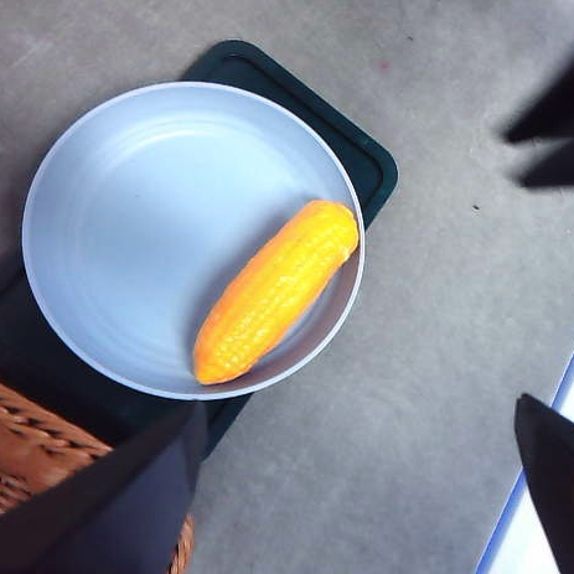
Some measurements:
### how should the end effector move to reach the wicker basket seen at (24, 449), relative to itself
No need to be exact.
17cm left; 10cm down; 12cm forward

